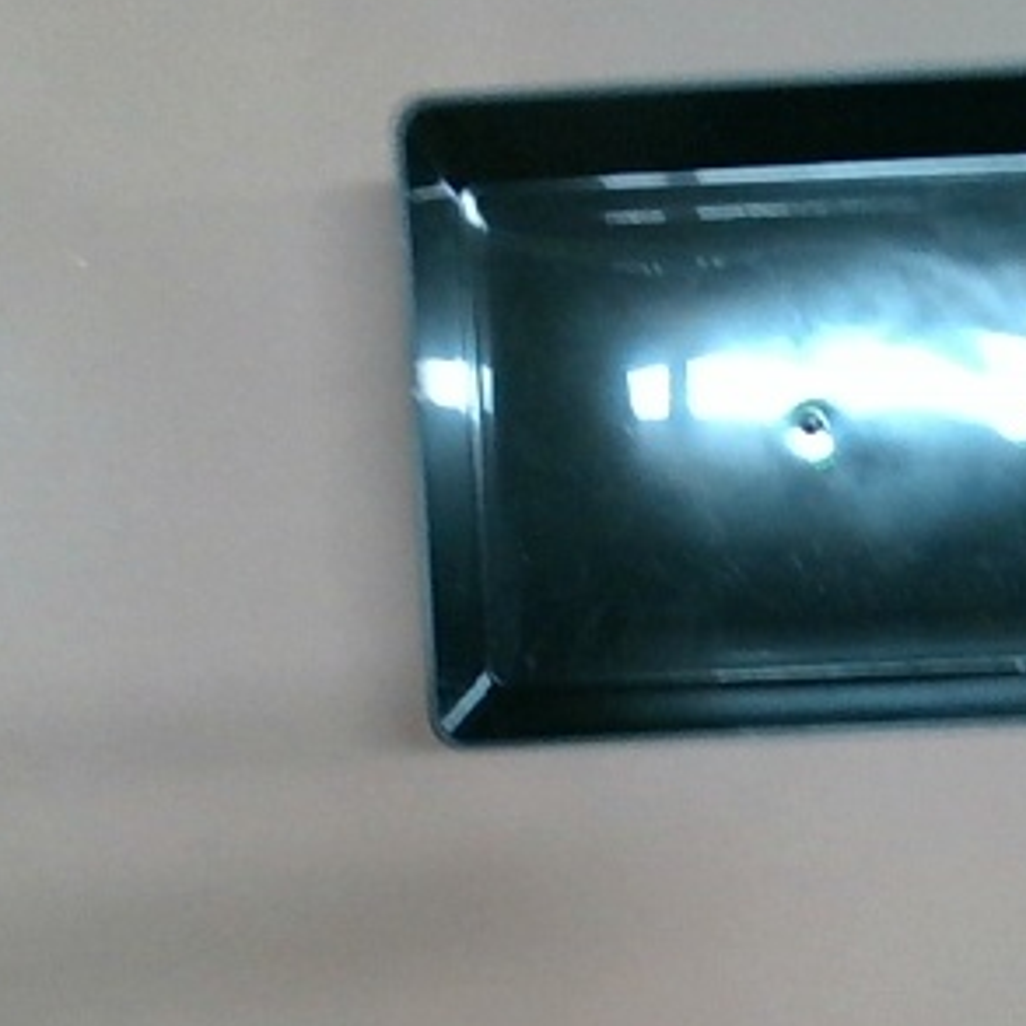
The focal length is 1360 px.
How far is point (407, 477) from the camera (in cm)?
60.3
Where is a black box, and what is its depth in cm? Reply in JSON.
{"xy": [908, 534], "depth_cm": 60.3}
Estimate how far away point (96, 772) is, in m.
0.622
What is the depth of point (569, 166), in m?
0.568
